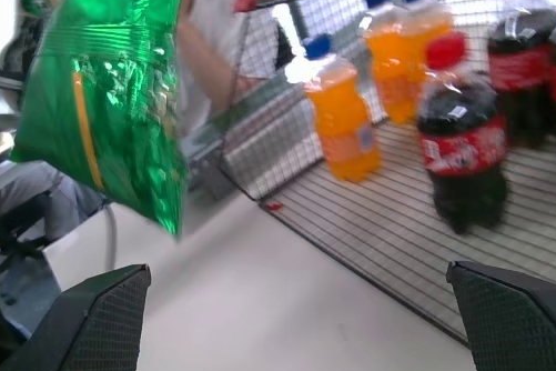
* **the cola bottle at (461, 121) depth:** 12.3 in
